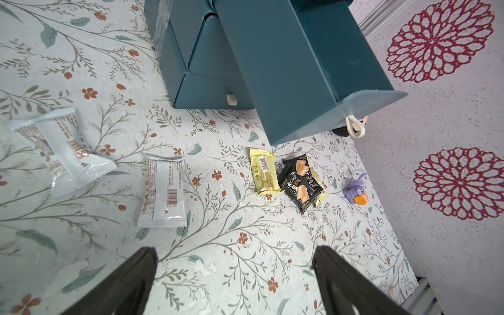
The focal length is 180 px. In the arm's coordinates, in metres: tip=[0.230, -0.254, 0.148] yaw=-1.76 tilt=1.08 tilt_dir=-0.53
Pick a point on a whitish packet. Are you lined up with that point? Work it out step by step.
Whitish packet: at (53, 131)
Spot straight below the gripper: (173, 259)
Gap right in the picture: about -0.140 m
Gap up in the picture: about 0.105 m
Picture right, in the arm's axes = (cos(yaw), sin(yaw)) = (cos(-1.76), sin(-1.76)) = (-0.188, -0.982)
Picture up, in the arm's axes = (-sin(yaw), cos(yaw)) = (0.982, -0.188)
Move = gap right * picture right + gap up * picture up = -0.140 * (-0.188, -0.982) + 0.105 * (0.982, -0.188) = (0.129, 0.118) m
Goal = tip + move = (0.230, -0.254) + (0.129, 0.118) = (0.359, -0.136) m
Length of the move = sqrt(0.129^2 + 0.118^2) = 0.175 m
Lined up (within 0.02 m)? 0.175 >= 0.02, so no
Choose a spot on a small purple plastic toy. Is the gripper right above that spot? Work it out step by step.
Small purple plastic toy: at (356, 195)
Spot straight below the gripper: (173, 259)
Gap right in the picture: about 0.407 m
Gap up in the picture: about 0.129 m
Picture right, in the arm's axes = (cos(yaw), sin(yaw)) = (cos(-1.76), sin(-1.76)) = (-0.188, -0.982)
Picture up, in the arm's axes = (-sin(yaw), cos(yaw)) = (0.982, -0.188)
Move = gap right * picture right + gap up * picture up = 0.407 * (-0.188, -0.982) + 0.129 * (0.982, -0.188) = (0.050, -0.424) m
Goal = tip + move = (0.230, -0.254) + (0.050, -0.424) = (0.280, -0.678) m
Length of the move = sqrt(0.050^2 + (-0.424)^2) = 0.427 m
Lined up (within 0.02 m)? 0.427 >= 0.02, so no
